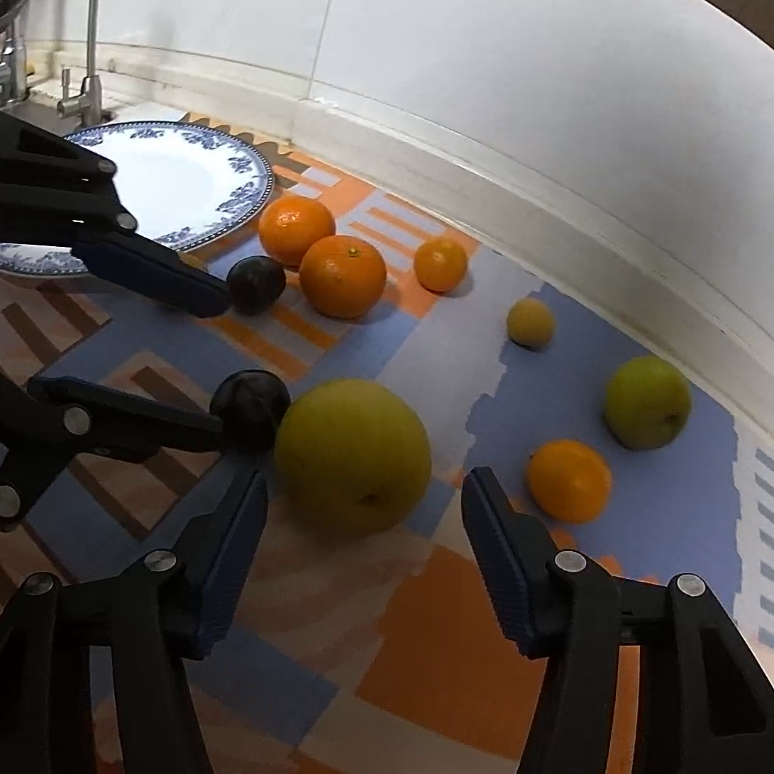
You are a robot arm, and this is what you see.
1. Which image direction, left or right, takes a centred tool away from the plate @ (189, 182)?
right
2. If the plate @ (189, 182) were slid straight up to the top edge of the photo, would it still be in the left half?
yes
